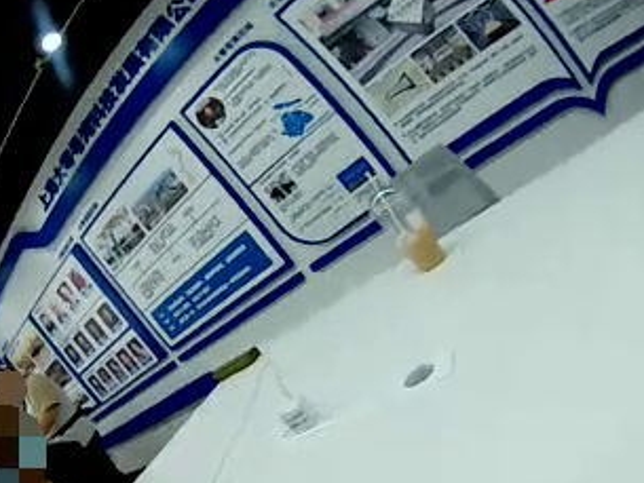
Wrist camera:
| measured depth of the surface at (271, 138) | 228.2 cm. |
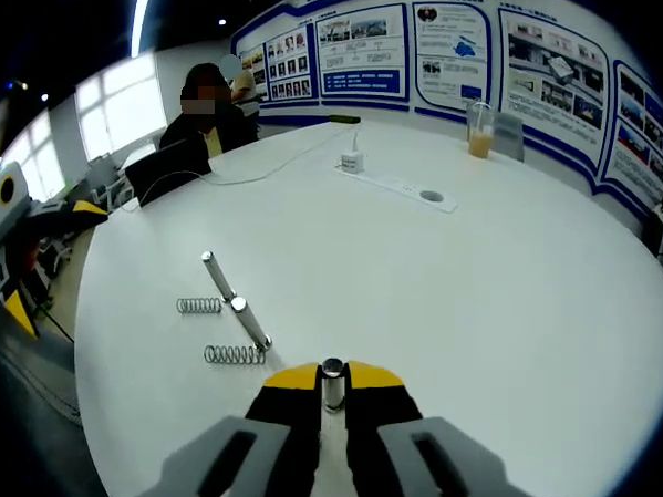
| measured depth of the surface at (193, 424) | 11.8 cm. |
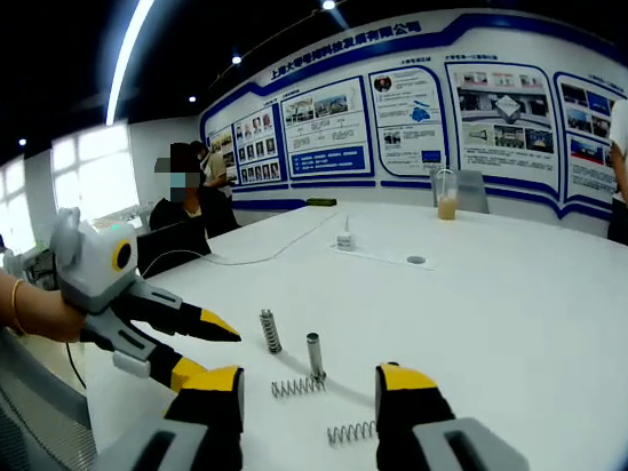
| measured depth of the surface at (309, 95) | 246.7 cm. |
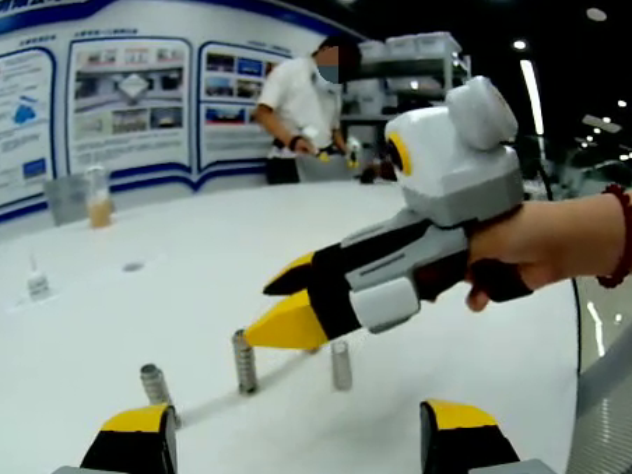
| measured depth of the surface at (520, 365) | 23.5 cm. |
